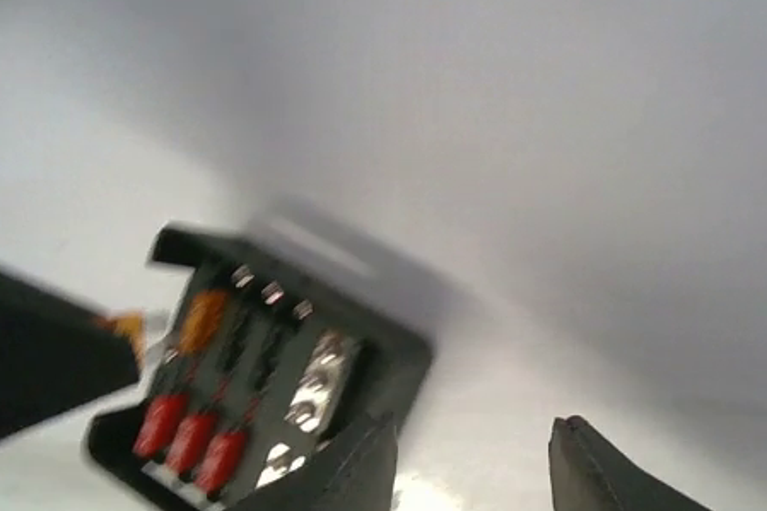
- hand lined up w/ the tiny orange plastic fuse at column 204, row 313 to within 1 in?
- nope
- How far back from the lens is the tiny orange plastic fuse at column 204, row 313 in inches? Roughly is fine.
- 8 in
